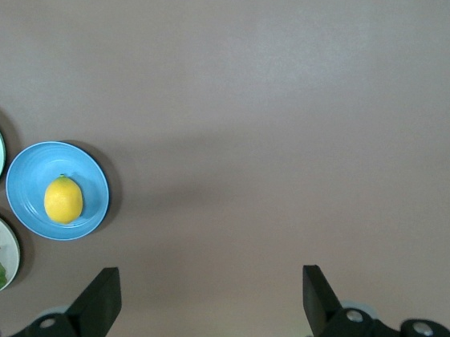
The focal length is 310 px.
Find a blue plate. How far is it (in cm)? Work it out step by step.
Position in the image: (31, 170)
Edge pixels: (6, 190), (109, 190)
Apparent span = 109 - 6 = 103 px
True span ≈ 20.0 cm
Depth = focal length × true span / apparent span = 310 × 20.0 / 103 = 60.2 cm
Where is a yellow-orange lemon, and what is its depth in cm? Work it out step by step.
Position in the image: (63, 199)
Edge pixels: (48, 185), (78, 216)
Apparent span = √((78 - 48)² + (216 - 185)²) = 43 px
True span ≈ 7.8 cm
Depth = focal length × true span / apparent span = 310 × 7.8 / 43 = 56.2 cm
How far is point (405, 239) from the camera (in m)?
0.62
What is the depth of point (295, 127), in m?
0.58
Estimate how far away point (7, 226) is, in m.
0.62
